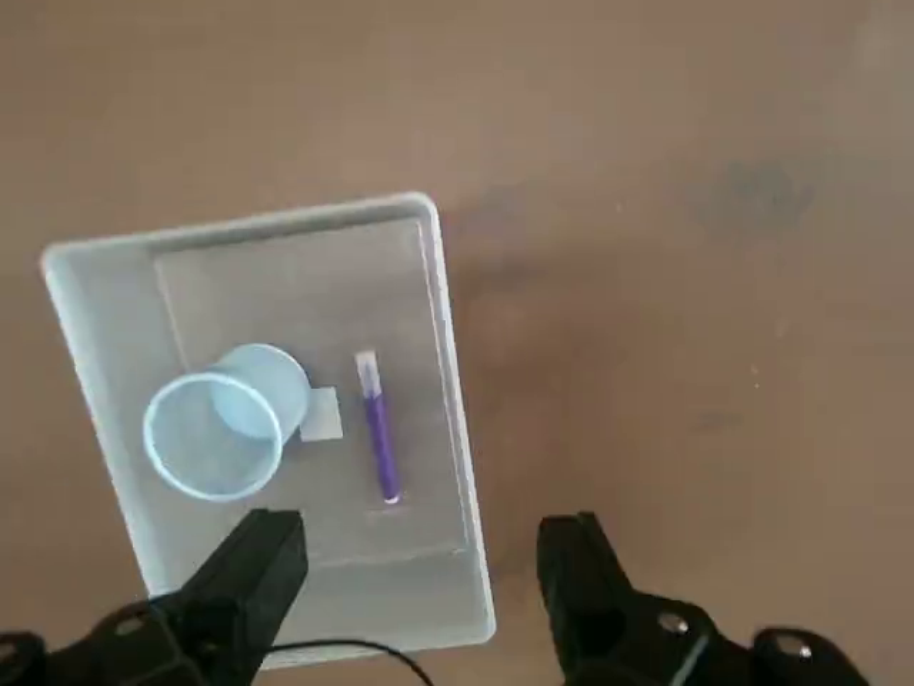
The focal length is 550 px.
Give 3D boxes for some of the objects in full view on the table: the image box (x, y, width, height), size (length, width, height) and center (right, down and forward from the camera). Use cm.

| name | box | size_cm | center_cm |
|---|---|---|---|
| white plastic tray | [43, 193, 453, 457] | [32.2, 25.1, 10.1] | [-11.9, 7.0, 41.4] |

